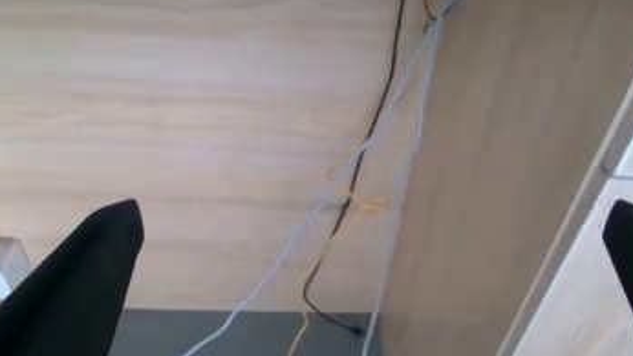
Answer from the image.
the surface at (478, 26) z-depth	66 cm.
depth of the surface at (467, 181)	68 cm.
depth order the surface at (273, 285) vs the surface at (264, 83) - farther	The surface at (273, 285).
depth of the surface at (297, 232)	107 cm.
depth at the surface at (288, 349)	114 cm.
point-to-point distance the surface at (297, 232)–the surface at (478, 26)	52 cm.
